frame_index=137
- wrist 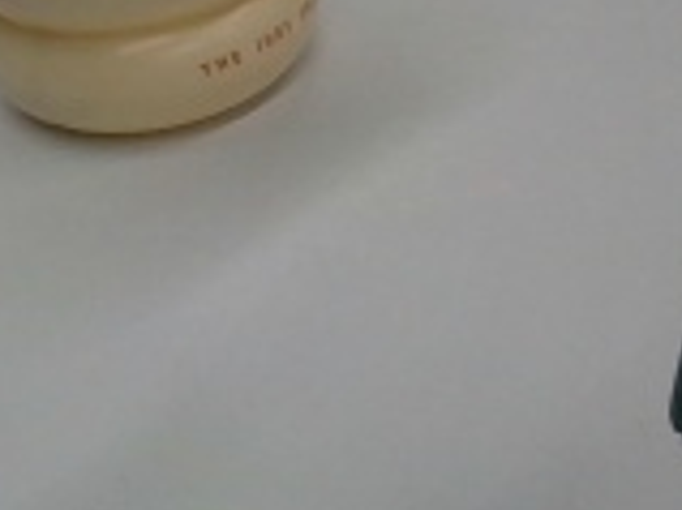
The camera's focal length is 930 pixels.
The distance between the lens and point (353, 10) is 31.2 cm.
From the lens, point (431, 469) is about 17.5 cm away.
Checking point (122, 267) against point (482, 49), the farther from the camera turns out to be point (482, 49).
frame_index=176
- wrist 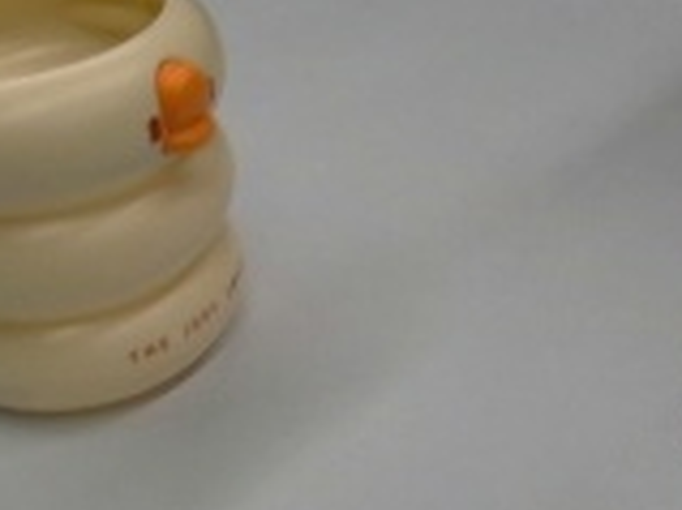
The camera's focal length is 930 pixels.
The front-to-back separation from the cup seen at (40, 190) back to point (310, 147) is 17.1 cm.
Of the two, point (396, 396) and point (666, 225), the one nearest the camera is point (396, 396).
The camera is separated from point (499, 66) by 43.8 cm.
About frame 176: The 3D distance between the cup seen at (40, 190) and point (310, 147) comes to 18.3 cm.
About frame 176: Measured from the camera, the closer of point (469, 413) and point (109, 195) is point (109, 195).
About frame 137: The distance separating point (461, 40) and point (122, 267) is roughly 13.1 cm.
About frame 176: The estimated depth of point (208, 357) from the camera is 27.4 cm.
